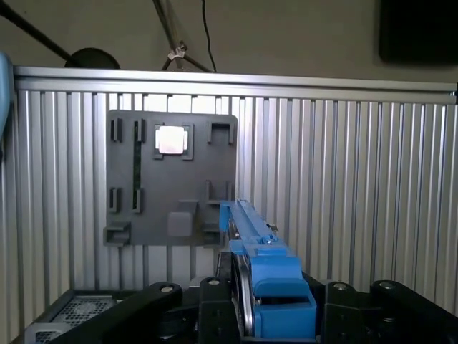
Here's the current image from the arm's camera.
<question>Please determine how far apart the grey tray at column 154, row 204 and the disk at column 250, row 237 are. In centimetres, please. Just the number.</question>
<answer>31.4</answer>
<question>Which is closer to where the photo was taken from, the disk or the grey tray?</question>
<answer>disk</answer>
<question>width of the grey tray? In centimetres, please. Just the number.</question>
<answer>20.3</answer>
